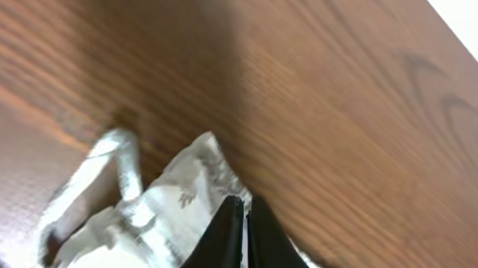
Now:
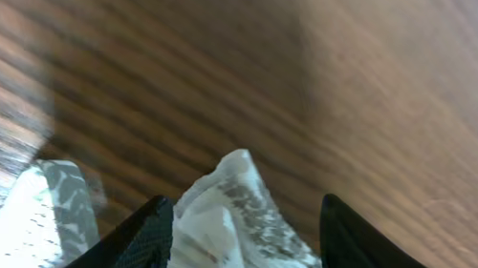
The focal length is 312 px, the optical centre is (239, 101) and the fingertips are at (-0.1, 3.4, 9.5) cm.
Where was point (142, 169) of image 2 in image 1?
[150, 143]
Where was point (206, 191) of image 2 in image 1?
[186, 156]
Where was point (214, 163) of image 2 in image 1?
[190, 140]
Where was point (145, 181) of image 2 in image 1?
[151, 151]
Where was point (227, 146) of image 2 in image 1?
[197, 130]
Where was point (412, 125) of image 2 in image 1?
[319, 125]
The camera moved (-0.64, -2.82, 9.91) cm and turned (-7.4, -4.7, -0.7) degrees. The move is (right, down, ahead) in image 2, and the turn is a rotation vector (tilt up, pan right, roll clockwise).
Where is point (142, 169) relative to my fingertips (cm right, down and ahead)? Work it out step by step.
Match in image 1: (150, 143)
Lens distortion: small
Corrected for the turn = (150, 143) rotated by (7.4, 4.7, 0.7) degrees = (178, 101)
Disparity in y = 101 − 169 = -68 px
Pixels from centre = 101 − 101 = 0 px
Depth = (focal length × move down − pixels from centre × move ahead) / disparity = (312 × (-2.82) − 0 × 9.91) / (-68) = (-879.84 − 0) / (-68) = -879.84 / (-68) = 12.9 cm
Right of the camera = (x − centre x) × depth / focal length = (142 − 239) × 12.9 / 312 = -4.0 cm
Down from the camera = (y − centre y) × depth / focal length = (169 − 101) × 12.9 / 312 = 2.8 cm
Offset = (right, down, depth) − fingertips = (-4.0, 2.8, 12.9) − (-0.1, 3.4, 9.5) = (-3.9, -0.6, 3.4) cm
Between the fingers? no
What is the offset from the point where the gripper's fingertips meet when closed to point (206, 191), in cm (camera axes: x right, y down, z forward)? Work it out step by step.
Match in image 1: (186, 156)
Lens distortion: small
Corrected for the turn = (186, 156) rotated by (7.4, 4.7, 0.7) degrees = (212, 114)
Disparity in y = 114 − 191 = -77 px
Pixels from centre = 114 − 101 = 13 px
Depth = (focal length × move down − pixels from centre × move ahead) / disparity = (312 × (-2.82) − 13 × 9.91) / (-77) = (-879.84 − 128.83) / (-77) = -1008.67 / (-77) = 13.1 cm
Right of the camera = (x − centre x) × depth / focal length = (206 − 239) × 13.1 / 312 = -1.4 cm
Down from the camera = (y − centre y) × depth / focal length = (191 − 101) × 13.1 / 312 = 3.8 cm
Offset = (right, down, depth) − fingertips = (-1.4, 3.8, 13.1) − (-0.1, 3.4, 9.5) = (-1.3, 0.4, 3.6) cm
Between the fingers? no
